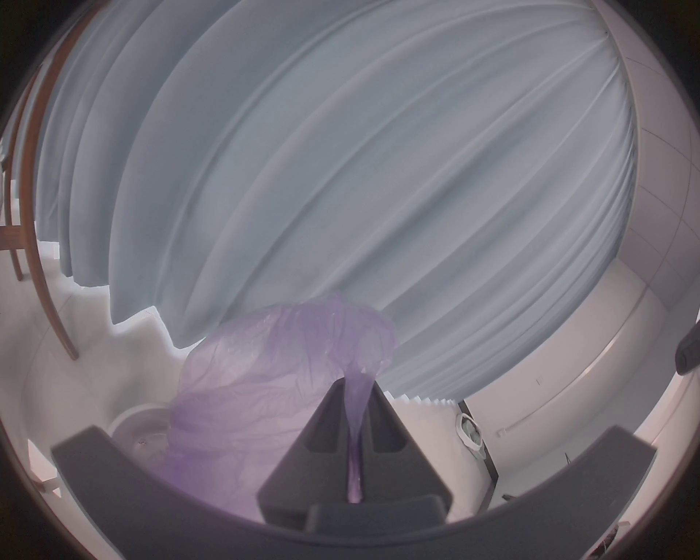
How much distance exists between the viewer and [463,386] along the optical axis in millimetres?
1295

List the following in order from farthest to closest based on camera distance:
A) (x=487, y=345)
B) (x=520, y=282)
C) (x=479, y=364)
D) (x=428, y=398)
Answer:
1. (x=428, y=398)
2. (x=479, y=364)
3. (x=487, y=345)
4. (x=520, y=282)

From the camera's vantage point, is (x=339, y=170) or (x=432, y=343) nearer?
(x=339, y=170)

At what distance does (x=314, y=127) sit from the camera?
21.0cm

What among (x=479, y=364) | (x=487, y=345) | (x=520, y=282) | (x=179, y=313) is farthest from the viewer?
(x=479, y=364)

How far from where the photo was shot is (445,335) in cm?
67.8

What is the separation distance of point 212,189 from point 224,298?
0.264m

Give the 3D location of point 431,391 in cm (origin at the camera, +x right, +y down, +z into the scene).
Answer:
(57.6, 78.4, 116.1)

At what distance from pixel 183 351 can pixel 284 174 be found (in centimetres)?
58.1

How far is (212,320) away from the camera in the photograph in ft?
1.472

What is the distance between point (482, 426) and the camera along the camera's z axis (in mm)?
1445

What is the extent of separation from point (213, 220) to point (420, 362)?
94.5cm

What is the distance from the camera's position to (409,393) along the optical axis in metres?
1.084

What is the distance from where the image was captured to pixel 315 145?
244 mm

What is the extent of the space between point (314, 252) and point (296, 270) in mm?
55

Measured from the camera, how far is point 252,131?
0.221 m

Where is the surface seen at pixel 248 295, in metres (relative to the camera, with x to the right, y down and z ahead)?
(-0.243, 0.036, 0.423)

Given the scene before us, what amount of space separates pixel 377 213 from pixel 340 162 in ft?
0.397

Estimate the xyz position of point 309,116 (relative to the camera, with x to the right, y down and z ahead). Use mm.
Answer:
(-51, -210, 191)

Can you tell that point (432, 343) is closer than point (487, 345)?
Yes

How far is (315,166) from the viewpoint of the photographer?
0.288 m

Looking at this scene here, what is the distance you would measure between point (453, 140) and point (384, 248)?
0.267m

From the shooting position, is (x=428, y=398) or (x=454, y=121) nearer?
(x=454, y=121)
